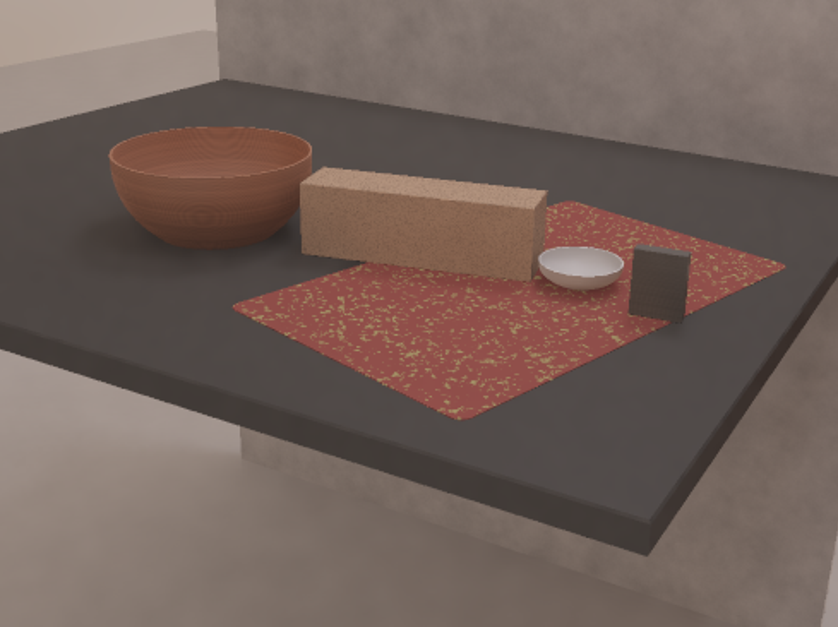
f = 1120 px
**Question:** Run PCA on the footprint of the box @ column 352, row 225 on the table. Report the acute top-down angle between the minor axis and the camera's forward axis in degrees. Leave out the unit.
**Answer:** 18

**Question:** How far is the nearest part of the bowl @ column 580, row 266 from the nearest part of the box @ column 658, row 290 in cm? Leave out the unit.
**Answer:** 3.4

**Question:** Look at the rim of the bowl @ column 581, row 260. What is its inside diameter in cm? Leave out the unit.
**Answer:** 8.1

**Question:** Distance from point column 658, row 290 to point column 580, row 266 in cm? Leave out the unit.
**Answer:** 13.3

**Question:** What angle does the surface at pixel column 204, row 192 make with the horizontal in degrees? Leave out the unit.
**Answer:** 86

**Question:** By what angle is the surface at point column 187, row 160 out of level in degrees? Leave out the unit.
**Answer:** 74

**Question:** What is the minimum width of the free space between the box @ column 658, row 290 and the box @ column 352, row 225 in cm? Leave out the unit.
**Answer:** 11.2

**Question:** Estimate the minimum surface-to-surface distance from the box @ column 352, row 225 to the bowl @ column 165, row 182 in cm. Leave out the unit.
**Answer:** 1.3

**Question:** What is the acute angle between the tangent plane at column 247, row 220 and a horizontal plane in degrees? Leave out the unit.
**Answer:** 64

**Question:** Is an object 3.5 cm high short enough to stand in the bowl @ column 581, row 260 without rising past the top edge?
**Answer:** no

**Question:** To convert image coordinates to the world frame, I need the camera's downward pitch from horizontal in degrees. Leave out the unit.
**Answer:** 23

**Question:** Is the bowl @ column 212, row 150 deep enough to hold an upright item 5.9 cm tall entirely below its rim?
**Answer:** yes

